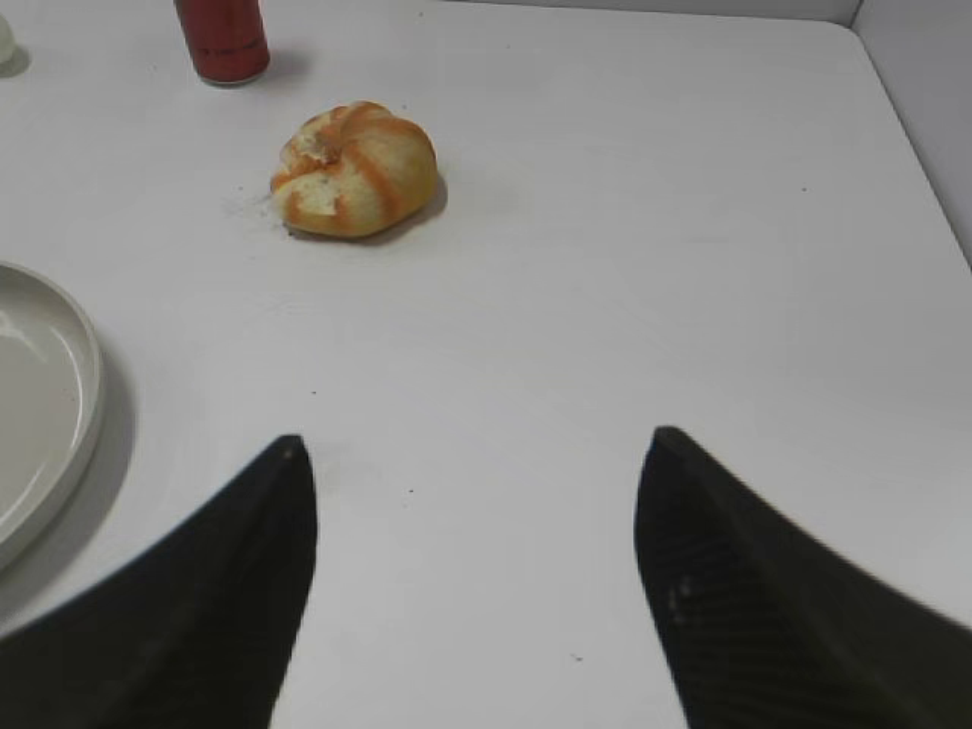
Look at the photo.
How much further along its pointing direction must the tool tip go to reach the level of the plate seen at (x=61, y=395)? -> 24 centimeters
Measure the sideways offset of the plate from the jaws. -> left: 21 centimeters
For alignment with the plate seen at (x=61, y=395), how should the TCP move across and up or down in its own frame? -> left: 21 centimeters / down: 11 centimeters
